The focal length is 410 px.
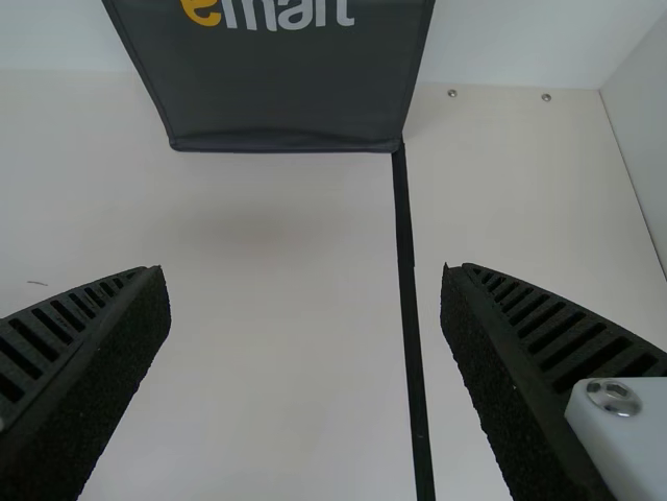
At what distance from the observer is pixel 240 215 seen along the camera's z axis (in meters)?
0.490

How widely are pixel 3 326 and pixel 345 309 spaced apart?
378mm

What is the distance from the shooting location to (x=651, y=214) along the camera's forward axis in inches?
20.04

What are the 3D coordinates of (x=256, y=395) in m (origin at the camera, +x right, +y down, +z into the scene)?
(-0.077, 0.144, 0.406)

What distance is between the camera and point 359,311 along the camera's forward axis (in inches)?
17.59

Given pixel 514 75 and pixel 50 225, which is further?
pixel 514 75

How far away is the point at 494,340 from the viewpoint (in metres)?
0.082

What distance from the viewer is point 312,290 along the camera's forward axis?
45.4 centimetres

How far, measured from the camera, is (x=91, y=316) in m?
0.090

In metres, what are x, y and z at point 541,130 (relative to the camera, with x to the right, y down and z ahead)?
(0.290, -0.166, 0.569)

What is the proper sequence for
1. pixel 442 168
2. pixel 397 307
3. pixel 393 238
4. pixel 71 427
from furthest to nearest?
pixel 442 168
pixel 393 238
pixel 397 307
pixel 71 427

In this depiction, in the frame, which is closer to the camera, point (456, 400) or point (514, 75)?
point (456, 400)

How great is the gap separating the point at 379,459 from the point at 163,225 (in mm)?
346

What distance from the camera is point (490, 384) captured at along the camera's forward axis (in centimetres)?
8.3

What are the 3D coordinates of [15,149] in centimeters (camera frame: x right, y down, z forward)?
(-40.6, -12.7, 51.5)

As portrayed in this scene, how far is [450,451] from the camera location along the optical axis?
39.2 cm

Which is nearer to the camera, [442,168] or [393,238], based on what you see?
[393,238]

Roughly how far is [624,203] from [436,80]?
0.303m

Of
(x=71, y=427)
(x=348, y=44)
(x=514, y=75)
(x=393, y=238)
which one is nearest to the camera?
(x=71, y=427)

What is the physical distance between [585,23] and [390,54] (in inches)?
11.86

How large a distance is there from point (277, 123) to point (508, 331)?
44.4cm

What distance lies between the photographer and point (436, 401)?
0.411 metres

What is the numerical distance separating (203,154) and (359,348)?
31.1 cm
